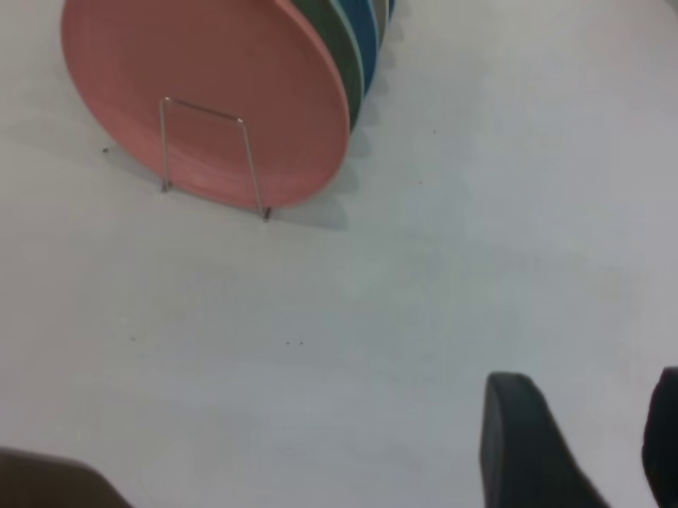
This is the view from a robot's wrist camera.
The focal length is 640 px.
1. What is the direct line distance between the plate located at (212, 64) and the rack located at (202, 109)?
Somewhere around 3.1 cm.
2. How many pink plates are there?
There is one pink plate.
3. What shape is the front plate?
It is round.
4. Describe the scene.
A row of colored plates stands upright in a thin wire rack on a pale, lightly speckled surface. The front plate is pink, with green and blue ones among those behind it. Dark gripper fingers show at the lower right, and a dark brown object is partly visible at the lower left.
